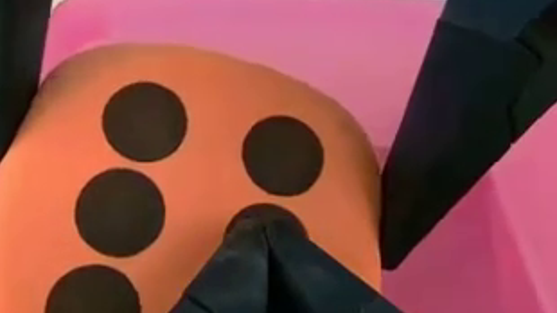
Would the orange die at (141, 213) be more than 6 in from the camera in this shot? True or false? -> False.
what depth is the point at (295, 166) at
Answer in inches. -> 4.5
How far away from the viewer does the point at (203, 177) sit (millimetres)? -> 111
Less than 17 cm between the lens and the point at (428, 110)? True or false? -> True.
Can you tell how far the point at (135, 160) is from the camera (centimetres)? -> 10.9
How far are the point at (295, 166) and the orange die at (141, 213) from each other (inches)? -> 1.2
